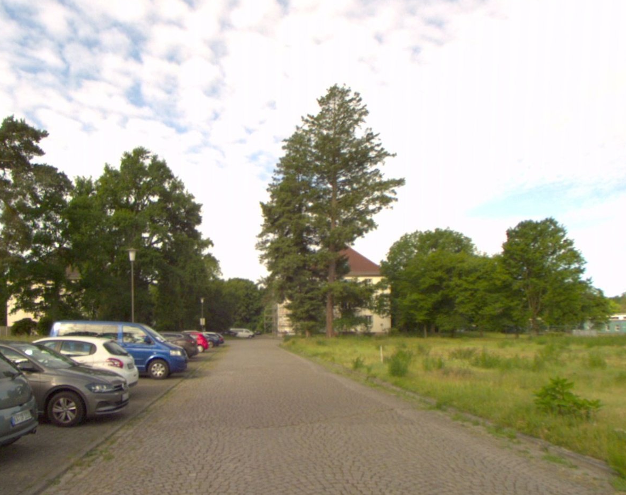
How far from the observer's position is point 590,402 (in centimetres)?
1161

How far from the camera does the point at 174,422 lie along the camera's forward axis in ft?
27.2

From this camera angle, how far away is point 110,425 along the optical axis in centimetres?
802

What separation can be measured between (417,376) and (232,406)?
6.50 m

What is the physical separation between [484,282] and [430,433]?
175ft

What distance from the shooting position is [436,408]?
10254mm

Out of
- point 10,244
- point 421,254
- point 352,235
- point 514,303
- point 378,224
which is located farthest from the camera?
point 421,254

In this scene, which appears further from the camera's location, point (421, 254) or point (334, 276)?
point (421, 254)

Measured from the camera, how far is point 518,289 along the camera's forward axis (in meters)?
46.7

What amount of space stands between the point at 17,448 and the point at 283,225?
175ft

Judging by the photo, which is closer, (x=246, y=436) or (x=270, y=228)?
(x=246, y=436)

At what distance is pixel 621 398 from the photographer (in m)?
12.1

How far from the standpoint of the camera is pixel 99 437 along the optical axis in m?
7.08

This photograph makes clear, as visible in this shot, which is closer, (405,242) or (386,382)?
(386,382)

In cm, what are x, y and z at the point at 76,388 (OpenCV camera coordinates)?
(-393, 228, 727)

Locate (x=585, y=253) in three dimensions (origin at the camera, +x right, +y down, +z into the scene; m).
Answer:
(23.58, 1.05, 48.09)

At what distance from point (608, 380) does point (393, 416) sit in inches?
351

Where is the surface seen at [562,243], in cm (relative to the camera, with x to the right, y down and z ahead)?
(2298, 8, 5108)

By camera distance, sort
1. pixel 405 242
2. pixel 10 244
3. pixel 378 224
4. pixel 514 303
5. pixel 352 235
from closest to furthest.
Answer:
pixel 10 244 < pixel 514 303 < pixel 352 235 < pixel 378 224 < pixel 405 242

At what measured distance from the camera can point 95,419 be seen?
7238 mm

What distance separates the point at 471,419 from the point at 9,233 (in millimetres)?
38972

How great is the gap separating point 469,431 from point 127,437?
5.88m

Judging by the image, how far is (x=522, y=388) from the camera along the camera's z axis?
12814 mm
